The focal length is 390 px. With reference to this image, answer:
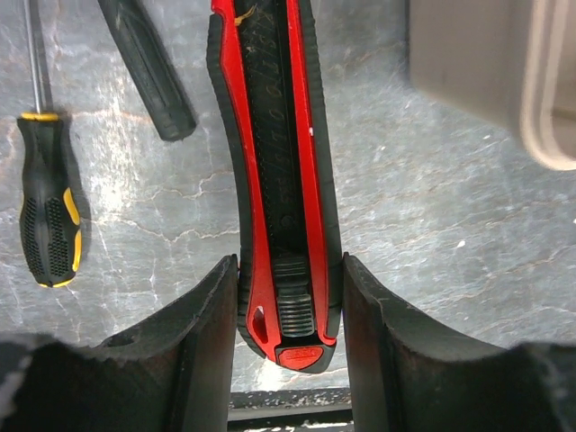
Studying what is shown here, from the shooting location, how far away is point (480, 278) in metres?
0.280

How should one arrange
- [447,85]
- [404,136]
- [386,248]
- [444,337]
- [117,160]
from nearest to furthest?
1. [444,337]
2. [447,85]
3. [117,160]
4. [404,136]
5. [386,248]

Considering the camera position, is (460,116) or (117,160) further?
(460,116)

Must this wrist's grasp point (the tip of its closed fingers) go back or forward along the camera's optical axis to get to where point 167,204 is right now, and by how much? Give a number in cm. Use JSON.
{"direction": "forward", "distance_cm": 6.5}

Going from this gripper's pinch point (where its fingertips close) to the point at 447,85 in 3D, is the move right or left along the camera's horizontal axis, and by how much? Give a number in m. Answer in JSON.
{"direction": "right", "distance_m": 0.067}

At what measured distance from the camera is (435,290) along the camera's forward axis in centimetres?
27.5

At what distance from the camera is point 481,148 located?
9.51 inches

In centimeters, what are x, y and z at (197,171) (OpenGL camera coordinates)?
(-4.9, 2.4, -21.1)

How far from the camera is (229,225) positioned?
226 millimetres

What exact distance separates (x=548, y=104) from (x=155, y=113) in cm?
15.9

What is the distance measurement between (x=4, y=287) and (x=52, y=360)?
224mm

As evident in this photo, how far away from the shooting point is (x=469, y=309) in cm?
28.9

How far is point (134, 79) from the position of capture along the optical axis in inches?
7.11

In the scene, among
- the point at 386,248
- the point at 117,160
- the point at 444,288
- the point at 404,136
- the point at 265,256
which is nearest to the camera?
the point at 265,256

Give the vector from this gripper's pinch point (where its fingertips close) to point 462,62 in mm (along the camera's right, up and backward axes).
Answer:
(66, 79, -1)

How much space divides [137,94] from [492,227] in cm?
23.7

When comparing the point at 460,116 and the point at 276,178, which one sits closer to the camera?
the point at 276,178

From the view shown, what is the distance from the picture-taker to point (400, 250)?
0.843 feet

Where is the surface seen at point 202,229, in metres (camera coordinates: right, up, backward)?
(-0.048, -0.008, -0.223)

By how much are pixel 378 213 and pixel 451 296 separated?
0.311 feet

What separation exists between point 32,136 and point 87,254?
0.229 ft

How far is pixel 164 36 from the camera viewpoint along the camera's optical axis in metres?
0.185

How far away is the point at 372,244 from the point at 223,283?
15.3cm

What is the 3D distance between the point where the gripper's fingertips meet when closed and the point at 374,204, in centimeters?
10.8

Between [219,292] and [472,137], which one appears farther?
[472,137]

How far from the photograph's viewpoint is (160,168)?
0.677ft

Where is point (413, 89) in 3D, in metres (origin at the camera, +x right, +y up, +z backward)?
(0.071, 0.072, -0.219)
